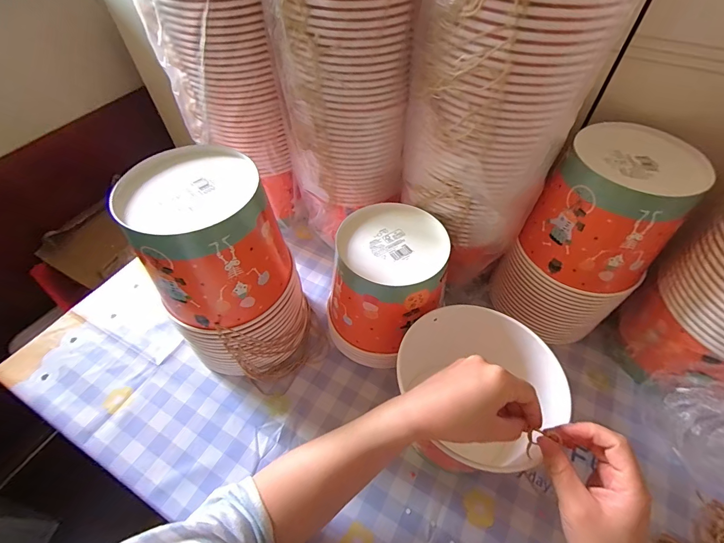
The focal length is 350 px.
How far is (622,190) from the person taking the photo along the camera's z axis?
0.359 m

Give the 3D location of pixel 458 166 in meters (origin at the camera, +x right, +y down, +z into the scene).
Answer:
(0.101, -0.110, 0.369)

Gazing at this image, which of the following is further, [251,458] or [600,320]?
[600,320]

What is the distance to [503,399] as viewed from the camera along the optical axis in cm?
27.8

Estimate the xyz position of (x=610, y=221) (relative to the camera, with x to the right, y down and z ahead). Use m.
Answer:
(0.254, -0.051, 0.360)

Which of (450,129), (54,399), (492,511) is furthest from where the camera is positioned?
(54,399)

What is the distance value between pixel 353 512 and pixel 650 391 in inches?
15.63

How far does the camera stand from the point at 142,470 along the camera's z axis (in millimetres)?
413

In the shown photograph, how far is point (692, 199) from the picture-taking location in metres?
0.336

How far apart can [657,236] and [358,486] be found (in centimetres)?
38.7

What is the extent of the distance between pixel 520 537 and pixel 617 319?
0.298 meters

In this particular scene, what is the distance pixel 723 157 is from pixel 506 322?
0.301 meters

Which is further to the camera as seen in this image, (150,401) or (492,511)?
(150,401)

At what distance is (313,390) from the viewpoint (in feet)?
1.559

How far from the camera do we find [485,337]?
0.391m

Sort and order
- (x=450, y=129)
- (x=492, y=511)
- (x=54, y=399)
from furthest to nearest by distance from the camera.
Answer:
(x=54, y=399), (x=492, y=511), (x=450, y=129)

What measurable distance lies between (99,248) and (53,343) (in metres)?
0.443

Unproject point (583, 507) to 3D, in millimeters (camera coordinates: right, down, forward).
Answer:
(165, 176, 263)

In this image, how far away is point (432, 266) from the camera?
1.270ft

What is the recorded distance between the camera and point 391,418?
282 millimetres

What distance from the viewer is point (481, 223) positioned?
410 mm

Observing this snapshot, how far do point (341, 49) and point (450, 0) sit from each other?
11.4 centimetres
